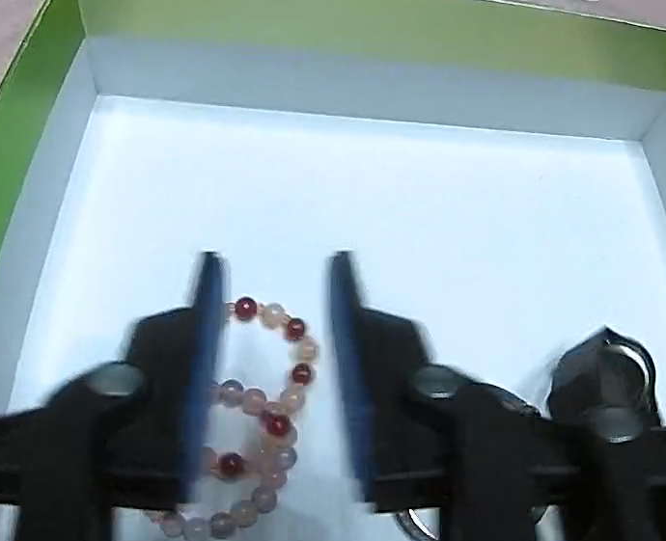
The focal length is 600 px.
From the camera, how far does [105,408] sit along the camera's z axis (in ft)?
0.253

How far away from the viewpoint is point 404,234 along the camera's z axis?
23.5 centimetres

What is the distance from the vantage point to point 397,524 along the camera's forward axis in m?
0.182

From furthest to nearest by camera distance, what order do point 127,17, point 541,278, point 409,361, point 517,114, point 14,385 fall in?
point 517,114
point 541,278
point 127,17
point 14,385
point 409,361

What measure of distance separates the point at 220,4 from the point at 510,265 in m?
0.153

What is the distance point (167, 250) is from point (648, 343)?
19.7 cm

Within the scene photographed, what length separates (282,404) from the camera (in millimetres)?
192

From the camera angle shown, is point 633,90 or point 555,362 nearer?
point 555,362

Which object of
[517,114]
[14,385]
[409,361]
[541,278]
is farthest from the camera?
[517,114]

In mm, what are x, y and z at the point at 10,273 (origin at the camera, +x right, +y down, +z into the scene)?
(-103, 6, 172)

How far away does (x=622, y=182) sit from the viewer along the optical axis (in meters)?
0.262

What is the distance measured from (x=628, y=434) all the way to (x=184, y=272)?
17.0 centimetres

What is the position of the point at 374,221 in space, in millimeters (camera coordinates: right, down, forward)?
(17, -19, 235)

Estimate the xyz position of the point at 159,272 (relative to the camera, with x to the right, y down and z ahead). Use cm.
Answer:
(-6.3, 0.2, 21.1)

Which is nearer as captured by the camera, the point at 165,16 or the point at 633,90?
the point at 165,16

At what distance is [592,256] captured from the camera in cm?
24.2

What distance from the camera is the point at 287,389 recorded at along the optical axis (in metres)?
0.195

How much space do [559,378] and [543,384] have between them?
17mm

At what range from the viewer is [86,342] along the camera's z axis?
0.194m

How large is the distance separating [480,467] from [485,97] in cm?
20.5

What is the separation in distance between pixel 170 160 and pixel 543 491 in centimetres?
19.8

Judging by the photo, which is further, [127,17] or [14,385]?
[127,17]

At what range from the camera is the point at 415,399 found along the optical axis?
8.5cm
